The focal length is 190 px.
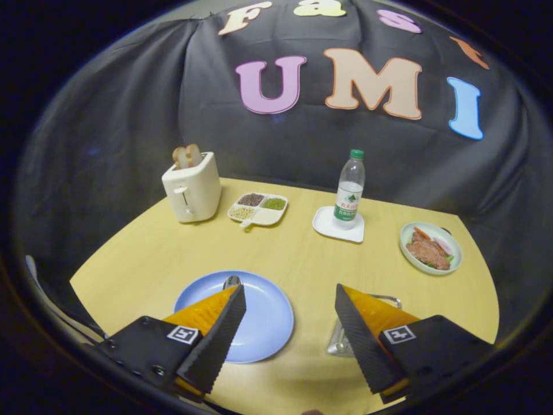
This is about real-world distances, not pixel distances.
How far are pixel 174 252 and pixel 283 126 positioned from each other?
58.8 cm

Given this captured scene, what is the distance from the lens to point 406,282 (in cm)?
29.5

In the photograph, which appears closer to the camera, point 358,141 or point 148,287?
point 148,287

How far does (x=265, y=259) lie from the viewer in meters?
0.396

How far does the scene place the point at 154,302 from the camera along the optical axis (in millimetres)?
285

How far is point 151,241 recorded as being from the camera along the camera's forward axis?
0.453 metres

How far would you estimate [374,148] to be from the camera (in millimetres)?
552

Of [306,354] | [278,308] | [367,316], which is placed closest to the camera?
[367,316]

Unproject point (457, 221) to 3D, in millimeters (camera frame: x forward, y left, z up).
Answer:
(451, -657, -51)

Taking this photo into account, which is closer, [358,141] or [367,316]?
[367,316]

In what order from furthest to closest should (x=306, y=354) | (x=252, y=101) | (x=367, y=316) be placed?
(x=252, y=101) > (x=306, y=354) > (x=367, y=316)

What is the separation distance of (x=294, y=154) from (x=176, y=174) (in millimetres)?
425

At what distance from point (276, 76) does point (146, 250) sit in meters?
0.772

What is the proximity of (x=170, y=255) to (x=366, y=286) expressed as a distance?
0.458 metres

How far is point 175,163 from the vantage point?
501 mm

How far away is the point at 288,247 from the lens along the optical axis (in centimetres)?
42.4

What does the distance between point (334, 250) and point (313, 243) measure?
54 millimetres

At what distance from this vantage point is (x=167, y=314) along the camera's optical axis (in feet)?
0.871

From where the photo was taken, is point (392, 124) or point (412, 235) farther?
point (392, 124)

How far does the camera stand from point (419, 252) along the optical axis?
1.084ft

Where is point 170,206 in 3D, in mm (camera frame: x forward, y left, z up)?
(614, 391, 8)

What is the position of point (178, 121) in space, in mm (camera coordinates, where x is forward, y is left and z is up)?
(782, 516, 509)

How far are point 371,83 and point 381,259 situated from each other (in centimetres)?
61.2
